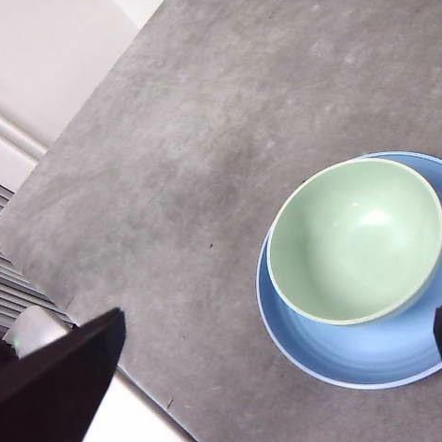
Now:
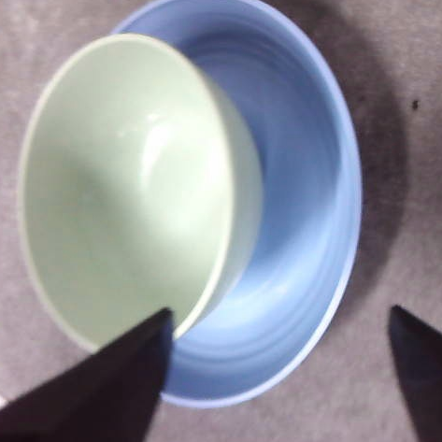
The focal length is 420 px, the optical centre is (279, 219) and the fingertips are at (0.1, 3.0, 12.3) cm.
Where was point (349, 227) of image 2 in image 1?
out of view
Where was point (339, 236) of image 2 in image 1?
out of view
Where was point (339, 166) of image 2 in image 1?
out of view
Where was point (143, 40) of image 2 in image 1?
[396, 164]
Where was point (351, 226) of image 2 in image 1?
out of view
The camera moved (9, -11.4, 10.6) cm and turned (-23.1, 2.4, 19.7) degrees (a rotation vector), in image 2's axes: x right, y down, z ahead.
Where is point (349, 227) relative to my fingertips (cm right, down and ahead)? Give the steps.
Match in image 1: out of view, so can't triangulate
Depth ≈ 16.7 cm
Right of the camera = (x − centre x) × depth ÷ focal length = (349 − 279) × 16.7 ÷ 420 = 2.8 cm
Down from the camera = (y − centre y) × depth ÷ focal length = (227 − 219) × 16.7 ÷ 420 = 0.3 cm
Offset = (right, down, depth) − fingertips = (2.8, 0.3, 16.7) − (0.1, 3.0, 12.3) = (2.7, -2.7, 4.4) cm
Between the fingers? no
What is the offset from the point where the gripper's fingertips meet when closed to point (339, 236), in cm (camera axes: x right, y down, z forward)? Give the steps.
Match in image 1: out of view, so can't triangulate
Depth ≈ 18.1 cm
Right of the camera = (x − centre x) × depth ÷ focal length = (339 − 279) × 18.1 ÷ 420 = 2.6 cm
Down from the camera = (y − centre y) × depth ÷ focal length = (236 − 219) × 18.1 ÷ 420 = 0.7 cm
Offset = (right, down, depth) − fingertips = (2.6, 0.7, 18.1) − (0.1, 3.0, 12.3) = (2.5, -2.3, 5.8) cm
Between the fingers? no
